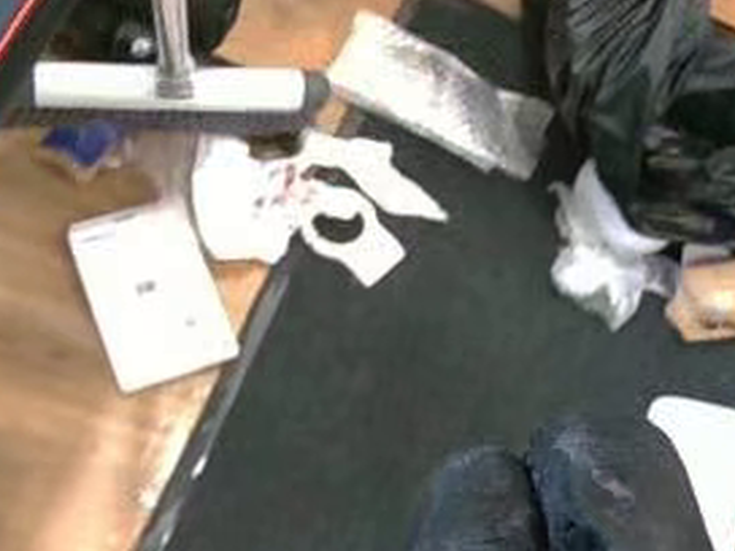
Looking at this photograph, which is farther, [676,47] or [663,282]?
[663,282]

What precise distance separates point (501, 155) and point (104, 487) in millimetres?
423

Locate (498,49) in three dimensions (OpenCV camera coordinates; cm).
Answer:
(12.1, -20.5, 99.4)

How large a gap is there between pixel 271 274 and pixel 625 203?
0.950 feet

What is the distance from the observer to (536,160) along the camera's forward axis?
95.2cm

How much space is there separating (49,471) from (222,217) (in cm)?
23.3

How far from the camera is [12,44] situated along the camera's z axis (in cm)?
44.4

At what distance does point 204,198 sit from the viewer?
2.930ft

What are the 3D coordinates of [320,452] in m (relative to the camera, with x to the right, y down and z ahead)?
(-0.034, 0.136, 0.845)

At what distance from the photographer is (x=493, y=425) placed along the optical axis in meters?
0.873

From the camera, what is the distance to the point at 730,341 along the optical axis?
3.065 ft

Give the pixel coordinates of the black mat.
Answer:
(412, 463)

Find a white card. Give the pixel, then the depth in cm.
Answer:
[152, 295], 86.7 cm

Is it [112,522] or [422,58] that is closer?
[112,522]

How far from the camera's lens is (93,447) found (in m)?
0.829

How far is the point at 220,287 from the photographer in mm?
885

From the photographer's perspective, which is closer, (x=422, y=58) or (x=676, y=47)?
(x=676, y=47)

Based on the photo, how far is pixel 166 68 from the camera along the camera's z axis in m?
0.710

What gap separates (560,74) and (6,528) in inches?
20.63
